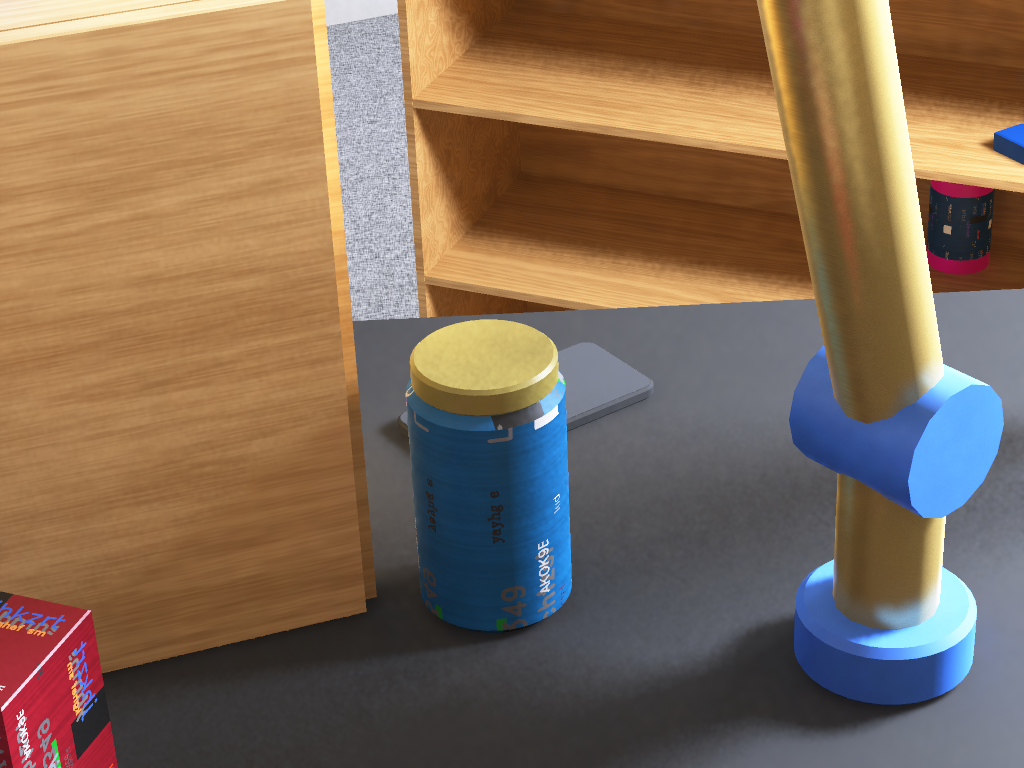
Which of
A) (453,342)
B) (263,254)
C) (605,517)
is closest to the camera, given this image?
(263,254)

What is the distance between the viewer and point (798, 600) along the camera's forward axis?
3.619 ft

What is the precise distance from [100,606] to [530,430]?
231mm

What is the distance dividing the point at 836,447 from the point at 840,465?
0.036 ft

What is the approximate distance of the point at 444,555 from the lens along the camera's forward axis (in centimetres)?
112.1

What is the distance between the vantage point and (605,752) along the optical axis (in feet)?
3.478

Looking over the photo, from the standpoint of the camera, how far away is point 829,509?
1227 millimetres

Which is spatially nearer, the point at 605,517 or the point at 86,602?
the point at 86,602

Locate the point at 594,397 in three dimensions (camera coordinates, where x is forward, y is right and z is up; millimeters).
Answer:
(1323, 49, -8)

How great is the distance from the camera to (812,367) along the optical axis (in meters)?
1.042

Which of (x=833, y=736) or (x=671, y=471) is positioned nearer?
(x=833, y=736)

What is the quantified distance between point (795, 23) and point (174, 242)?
12.29 inches

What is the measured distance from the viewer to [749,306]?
142.8cm

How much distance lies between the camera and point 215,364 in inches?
41.71

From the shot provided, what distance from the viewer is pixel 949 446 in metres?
1.015

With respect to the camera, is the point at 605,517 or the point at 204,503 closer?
the point at 204,503

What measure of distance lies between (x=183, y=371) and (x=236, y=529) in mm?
96

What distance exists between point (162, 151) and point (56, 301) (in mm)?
86

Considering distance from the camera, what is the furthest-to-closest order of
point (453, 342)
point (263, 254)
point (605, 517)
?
point (605, 517)
point (453, 342)
point (263, 254)

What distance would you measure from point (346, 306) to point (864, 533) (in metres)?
0.271

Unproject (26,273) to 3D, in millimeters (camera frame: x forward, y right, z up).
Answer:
(1005, -219, 50)

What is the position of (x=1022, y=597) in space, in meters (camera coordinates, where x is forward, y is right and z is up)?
(1.152, 0.263, -0.110)

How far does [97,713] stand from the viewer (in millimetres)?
901
